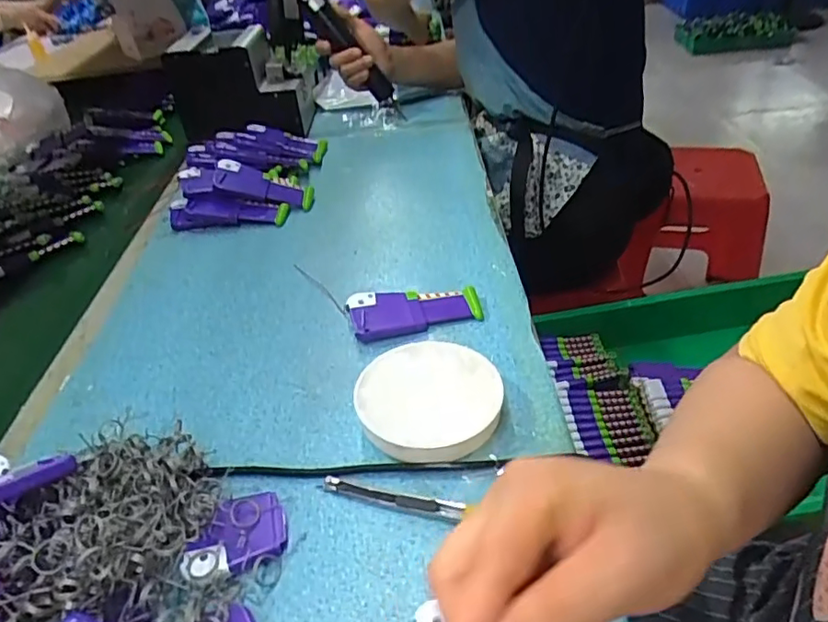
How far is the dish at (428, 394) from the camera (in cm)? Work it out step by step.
Edges: (352, 401), (504, 401)
True size ~ 11.3 cm
Apparent size = 504 - 352 = 152 px
Focal length ~ 580 px
Distance from the camera = focal length * true size / apparent size = 580 * 11.3 / 152 = 43.1 cm
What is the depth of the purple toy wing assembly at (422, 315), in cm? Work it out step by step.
Edges: (350, 320), (477, 294)
True size ~ 11.9 cm
Apparent size = sqrt((477 - 350)**2 + (320 - 294)**2) = 130 px
Distance from the camera = focal length * true size / apparent size = 580 * 11.9 / 130 = 53.1 cm
